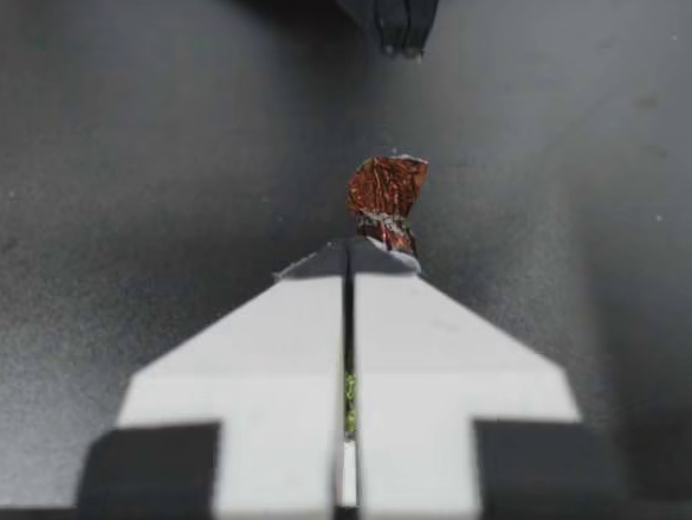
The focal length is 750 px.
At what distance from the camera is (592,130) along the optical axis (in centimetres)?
45.6

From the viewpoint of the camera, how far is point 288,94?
47.8 centimetres

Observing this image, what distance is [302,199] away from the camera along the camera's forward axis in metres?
0.425

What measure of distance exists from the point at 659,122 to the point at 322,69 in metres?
0.213

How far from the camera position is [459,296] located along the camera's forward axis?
385mm

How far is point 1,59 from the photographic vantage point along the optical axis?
501 mm

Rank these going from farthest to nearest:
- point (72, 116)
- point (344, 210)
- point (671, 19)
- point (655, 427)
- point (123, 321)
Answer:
point (671, 19)
point (72, 116)
point (344, 210)
point (123, 321)
point (655, 427)

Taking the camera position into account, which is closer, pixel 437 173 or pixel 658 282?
pixel 658 282

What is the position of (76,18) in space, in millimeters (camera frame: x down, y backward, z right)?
(-169, -527, -188)

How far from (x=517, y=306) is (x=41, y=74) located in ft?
1.111

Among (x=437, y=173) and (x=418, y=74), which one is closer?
(x=437, y=173)

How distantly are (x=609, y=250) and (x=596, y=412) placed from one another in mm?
97

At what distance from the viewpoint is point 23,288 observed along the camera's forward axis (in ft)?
1.287

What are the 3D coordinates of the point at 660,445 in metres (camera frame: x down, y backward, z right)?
(0.083, -0.337, 0.141)

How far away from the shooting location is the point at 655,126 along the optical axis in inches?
18.04

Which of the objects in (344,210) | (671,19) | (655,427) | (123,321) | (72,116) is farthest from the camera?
(671,19)

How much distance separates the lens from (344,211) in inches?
16.52

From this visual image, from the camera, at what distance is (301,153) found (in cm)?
44.7

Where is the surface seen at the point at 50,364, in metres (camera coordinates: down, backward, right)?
(0.051, -0.365, -0.144)

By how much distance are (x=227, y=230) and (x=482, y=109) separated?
0.176 m

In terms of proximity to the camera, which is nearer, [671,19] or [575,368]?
[575,368]

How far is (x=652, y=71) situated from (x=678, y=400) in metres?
0.236

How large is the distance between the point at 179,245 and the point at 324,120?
123 millimetres
